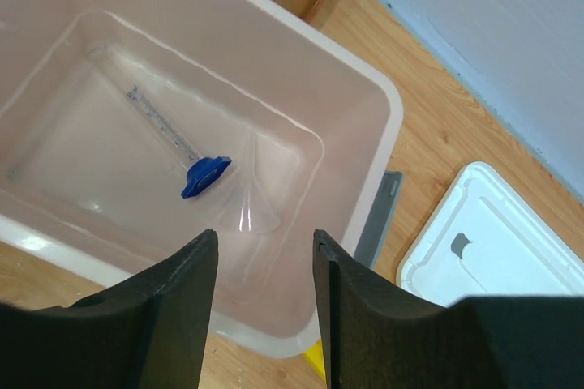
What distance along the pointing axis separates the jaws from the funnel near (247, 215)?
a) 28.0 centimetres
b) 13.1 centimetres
b)
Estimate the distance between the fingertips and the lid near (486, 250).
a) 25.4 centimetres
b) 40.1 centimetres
b)
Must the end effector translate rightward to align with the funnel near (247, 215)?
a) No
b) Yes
a)
